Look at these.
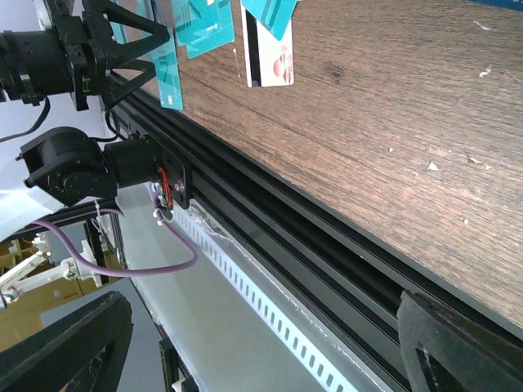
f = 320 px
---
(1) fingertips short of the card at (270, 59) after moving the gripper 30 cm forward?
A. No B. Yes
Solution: A. No
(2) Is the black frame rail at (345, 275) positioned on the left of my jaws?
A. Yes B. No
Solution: B. No
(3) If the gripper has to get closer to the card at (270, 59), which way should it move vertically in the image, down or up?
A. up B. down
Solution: A. up
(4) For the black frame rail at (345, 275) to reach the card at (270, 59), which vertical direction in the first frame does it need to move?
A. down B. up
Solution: B. up
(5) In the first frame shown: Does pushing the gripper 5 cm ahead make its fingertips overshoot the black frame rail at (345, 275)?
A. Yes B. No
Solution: B. No
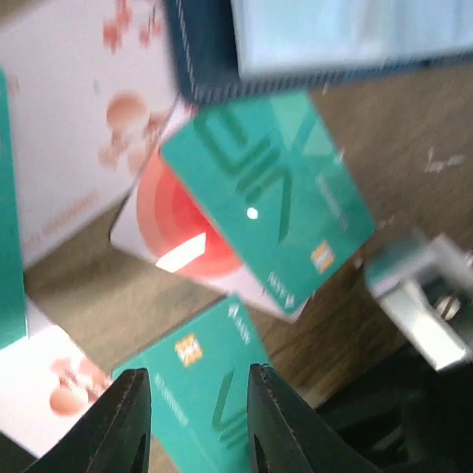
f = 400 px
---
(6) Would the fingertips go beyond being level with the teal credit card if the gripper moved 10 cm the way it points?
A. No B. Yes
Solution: B. Yes
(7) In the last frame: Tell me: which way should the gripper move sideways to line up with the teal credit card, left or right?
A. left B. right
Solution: B. right
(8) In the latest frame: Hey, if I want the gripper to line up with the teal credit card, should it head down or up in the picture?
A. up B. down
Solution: A. up
